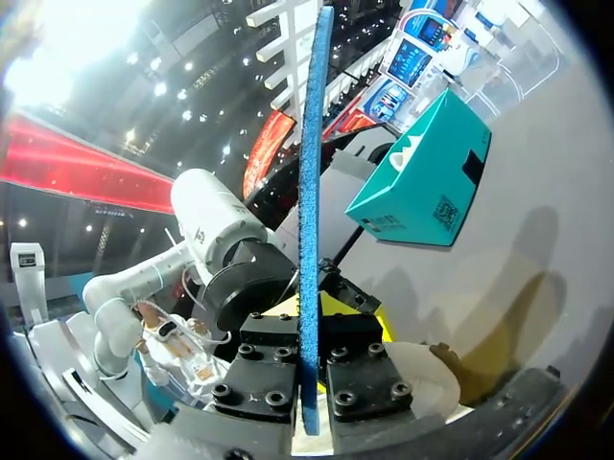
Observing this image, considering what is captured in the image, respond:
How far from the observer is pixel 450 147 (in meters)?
0.27

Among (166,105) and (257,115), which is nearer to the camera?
(166,105)

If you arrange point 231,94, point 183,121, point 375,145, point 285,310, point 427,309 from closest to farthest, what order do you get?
point 285,310 → point 427,309 → point 375,145 → point 183,121 → point 231,94

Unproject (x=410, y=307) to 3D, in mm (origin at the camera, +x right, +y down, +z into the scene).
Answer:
(151, 133, 266)

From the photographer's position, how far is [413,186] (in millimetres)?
266

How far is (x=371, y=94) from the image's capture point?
633.4 cm

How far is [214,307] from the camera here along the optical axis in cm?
14.1

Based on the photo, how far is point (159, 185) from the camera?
4683 millimetres

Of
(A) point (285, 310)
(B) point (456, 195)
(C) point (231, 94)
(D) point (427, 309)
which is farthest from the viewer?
(C) point (231, 94)

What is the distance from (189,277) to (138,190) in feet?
18.70

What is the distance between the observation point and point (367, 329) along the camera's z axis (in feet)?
0.24

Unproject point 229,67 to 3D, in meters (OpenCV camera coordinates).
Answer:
(-2.304, -4.330, 4.211)

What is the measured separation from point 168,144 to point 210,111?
155.1 cm

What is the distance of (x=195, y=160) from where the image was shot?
5.52 metres

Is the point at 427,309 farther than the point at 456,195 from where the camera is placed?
No

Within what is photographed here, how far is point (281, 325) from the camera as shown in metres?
0.08

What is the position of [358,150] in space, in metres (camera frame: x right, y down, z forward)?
(0.643, -0.956, 2.631)

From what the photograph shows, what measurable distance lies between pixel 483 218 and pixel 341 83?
848.2 centimetres

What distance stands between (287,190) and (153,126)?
4434 mm

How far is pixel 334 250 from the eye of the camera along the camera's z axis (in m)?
2.60

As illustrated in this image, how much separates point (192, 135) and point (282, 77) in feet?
11.65

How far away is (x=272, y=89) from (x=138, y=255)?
7.52 m

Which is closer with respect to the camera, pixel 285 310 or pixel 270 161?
pixel 285 310
